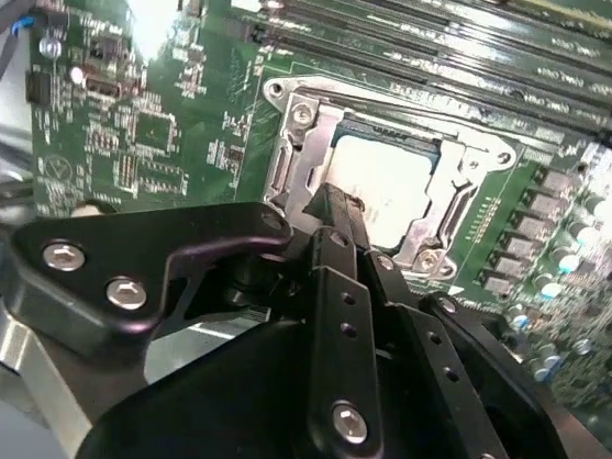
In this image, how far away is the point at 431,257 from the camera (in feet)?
0.630

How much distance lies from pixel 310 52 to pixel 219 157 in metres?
0.057

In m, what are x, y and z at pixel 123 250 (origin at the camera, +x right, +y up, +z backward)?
(-0.033, -0.004, -0.078)

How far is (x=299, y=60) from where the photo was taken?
164mm

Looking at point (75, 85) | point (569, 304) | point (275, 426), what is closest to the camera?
point (275, 426)

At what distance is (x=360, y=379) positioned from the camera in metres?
0.071

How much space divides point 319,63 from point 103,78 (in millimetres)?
80

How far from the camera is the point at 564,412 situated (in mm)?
93

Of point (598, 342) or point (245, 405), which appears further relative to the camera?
point (598, 342)

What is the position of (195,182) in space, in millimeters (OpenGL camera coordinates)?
(-49, 20, -190)

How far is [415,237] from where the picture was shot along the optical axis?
7.43 inches

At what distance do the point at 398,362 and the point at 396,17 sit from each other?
4.76 inches

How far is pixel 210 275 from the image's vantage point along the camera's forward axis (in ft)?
0.346

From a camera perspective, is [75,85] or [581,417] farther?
[581,417]

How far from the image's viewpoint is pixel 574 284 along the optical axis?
0.202 metres

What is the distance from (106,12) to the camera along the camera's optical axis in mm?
161

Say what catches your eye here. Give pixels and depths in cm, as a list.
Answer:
- motherboard [152, 104]: 17.6 cm
- cpu [386, 182]: 17.6 cm

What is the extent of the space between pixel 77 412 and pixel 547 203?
180mm
